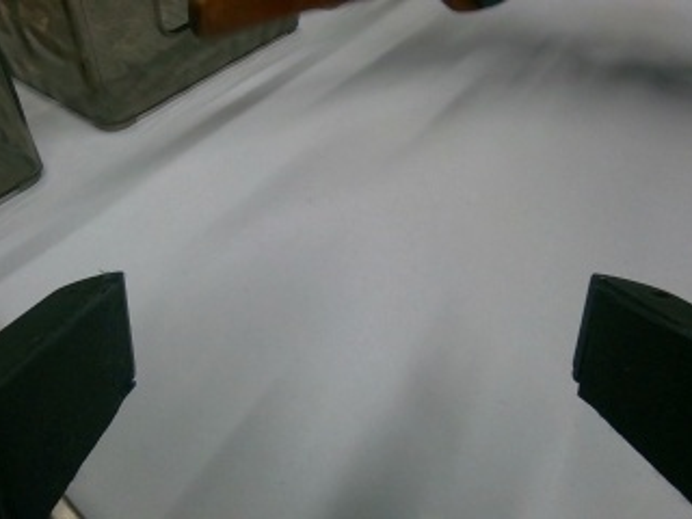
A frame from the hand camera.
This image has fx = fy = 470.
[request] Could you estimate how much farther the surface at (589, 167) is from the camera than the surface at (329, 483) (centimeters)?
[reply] 11.7 cm
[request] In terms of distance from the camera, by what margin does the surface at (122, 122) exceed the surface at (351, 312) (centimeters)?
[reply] 3.6 cm
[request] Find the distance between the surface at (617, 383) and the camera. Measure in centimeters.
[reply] 7.7 cm
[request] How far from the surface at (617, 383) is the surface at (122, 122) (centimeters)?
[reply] 20.3 cm
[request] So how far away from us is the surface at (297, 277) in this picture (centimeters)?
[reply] 16.8 cm
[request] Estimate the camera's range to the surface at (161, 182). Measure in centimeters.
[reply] 18.7 cm
